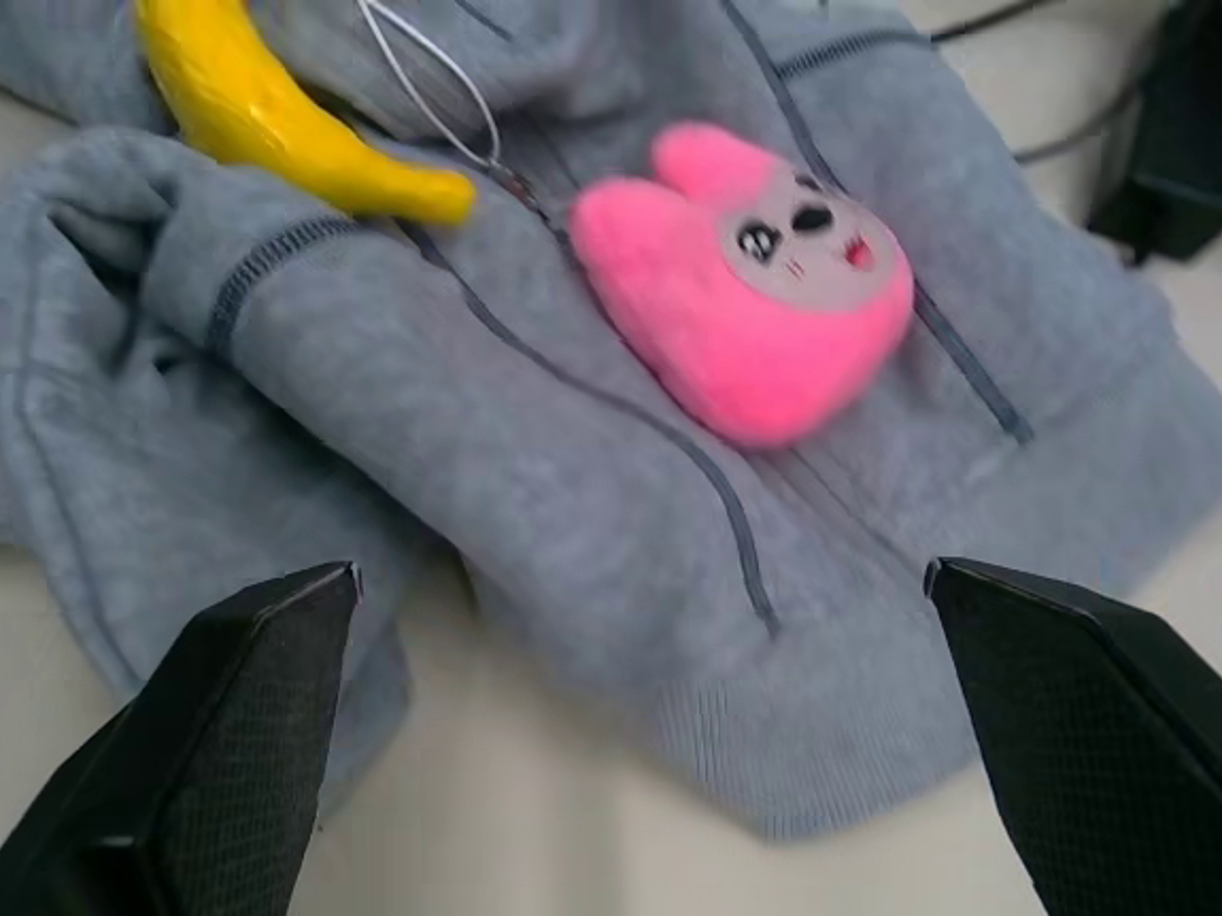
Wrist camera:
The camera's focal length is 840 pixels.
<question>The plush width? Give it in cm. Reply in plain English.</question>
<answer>I'd estimate 9.2 cm.</answer>
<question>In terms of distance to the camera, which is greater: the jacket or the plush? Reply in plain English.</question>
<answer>The plush sits farther back.</answer>
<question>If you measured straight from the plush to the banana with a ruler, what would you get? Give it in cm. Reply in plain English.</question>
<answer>Straight line: 13.6 cm.</answer>
